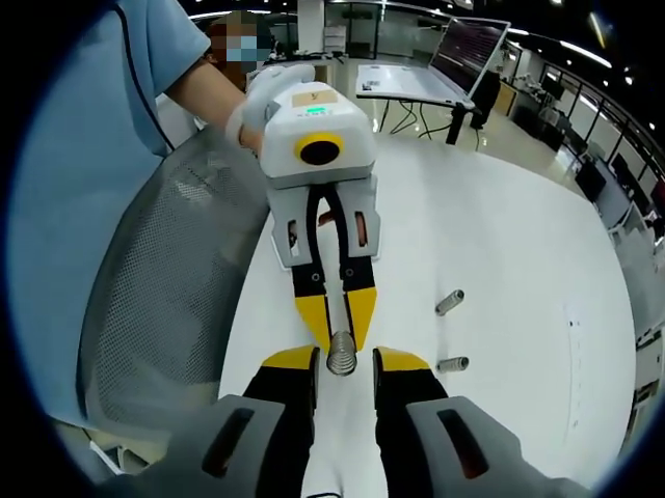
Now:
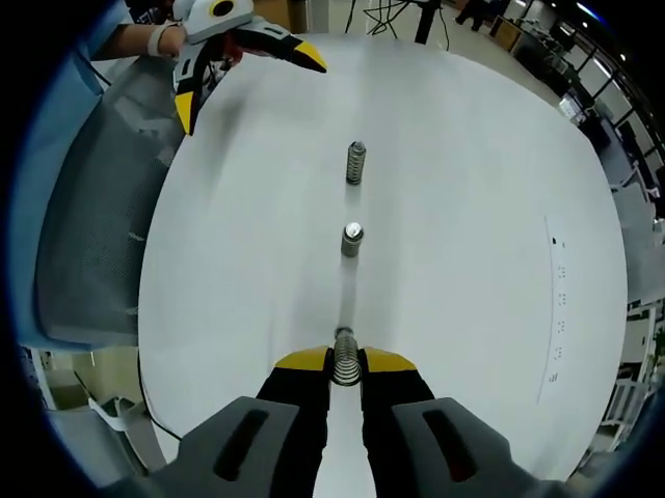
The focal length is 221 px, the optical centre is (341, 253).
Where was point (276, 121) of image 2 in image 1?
hidden
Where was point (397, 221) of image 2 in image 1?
[470, 341]
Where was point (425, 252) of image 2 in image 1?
[488, 361]
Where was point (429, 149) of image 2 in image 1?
[486, 274]
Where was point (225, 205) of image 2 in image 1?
hidden
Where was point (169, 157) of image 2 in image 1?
[242, 258]
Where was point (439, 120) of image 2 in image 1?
[489, 242]
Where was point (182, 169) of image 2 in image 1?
[266, 280]
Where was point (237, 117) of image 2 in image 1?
[321, 233]
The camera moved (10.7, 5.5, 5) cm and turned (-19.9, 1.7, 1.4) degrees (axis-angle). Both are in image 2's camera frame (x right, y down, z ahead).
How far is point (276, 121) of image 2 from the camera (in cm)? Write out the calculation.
Match in image 1: hidden, so can't triangulate
Estimated depth ≈ 24.2 cm
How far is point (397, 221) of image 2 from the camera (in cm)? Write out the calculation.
Match in image 1: (470, 341)
Lens distortion: too large to triangulate
Estimated depth ≈ 21.6 cm
